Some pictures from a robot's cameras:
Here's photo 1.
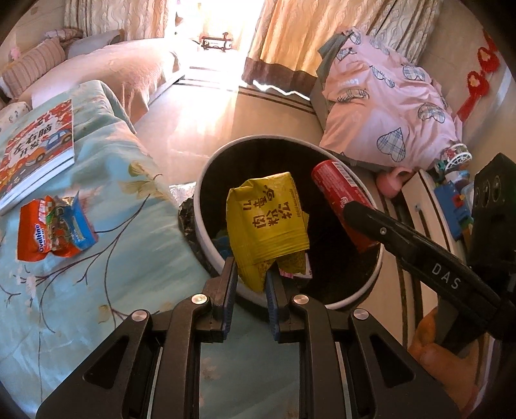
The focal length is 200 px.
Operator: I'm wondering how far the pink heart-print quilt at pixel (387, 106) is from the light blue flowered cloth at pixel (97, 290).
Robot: roughly 1233 millimeters
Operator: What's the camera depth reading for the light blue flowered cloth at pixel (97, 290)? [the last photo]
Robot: roughly 120 millimeters
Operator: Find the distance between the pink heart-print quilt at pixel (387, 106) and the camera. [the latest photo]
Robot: roughly 750 millimeters
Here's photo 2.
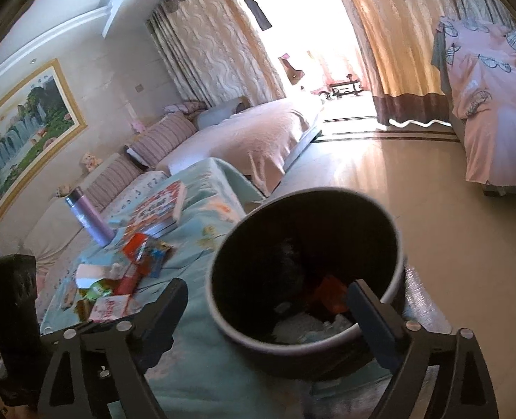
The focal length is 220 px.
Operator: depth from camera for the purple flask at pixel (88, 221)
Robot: roughly 484 millimeters
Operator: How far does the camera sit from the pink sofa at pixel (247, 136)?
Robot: roughly 1175 millimeters
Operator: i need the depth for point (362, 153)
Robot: roughly 1271 millimeters
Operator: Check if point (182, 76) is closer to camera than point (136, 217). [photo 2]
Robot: no
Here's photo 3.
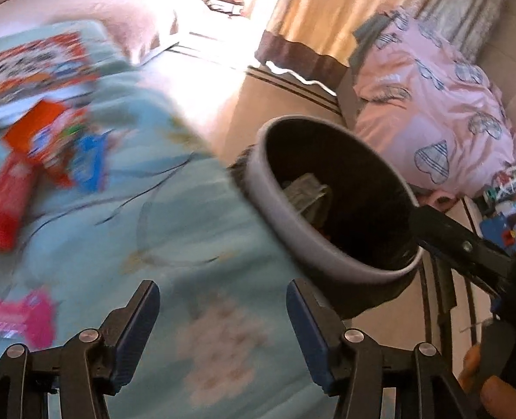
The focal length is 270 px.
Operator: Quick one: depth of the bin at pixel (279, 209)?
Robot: roughly 194 millimeters
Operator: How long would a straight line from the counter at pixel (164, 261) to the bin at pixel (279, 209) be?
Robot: roughly 88 millimeters
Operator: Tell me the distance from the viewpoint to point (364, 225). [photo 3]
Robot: roughly 331 millimeters
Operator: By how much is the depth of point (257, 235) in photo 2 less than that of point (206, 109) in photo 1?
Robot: 869 millimeters
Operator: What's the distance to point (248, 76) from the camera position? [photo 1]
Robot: roughly 1441 millimeters
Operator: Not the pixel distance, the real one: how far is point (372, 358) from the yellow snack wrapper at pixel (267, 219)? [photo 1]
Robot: roughly 81 millimeters
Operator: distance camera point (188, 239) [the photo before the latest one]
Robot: roughly 343 millimeters
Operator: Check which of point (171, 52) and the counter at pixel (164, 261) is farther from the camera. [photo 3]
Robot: point (171, 52)
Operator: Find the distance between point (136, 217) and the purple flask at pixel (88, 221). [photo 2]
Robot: roughly 188 millimeters
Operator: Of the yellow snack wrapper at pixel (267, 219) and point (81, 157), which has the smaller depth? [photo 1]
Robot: the yellow snack wrapper at pixel (267, 219)
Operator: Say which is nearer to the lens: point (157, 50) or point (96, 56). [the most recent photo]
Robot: point (96, 56)
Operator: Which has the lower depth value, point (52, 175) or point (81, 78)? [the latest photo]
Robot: point (52, 175)
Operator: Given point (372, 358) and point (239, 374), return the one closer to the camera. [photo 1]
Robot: point (372, 358)
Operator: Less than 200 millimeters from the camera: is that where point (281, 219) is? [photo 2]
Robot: no
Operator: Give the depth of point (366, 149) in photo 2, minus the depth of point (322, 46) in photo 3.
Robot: -281 millimeters
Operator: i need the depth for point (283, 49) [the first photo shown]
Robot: roughly 1243 millimeters
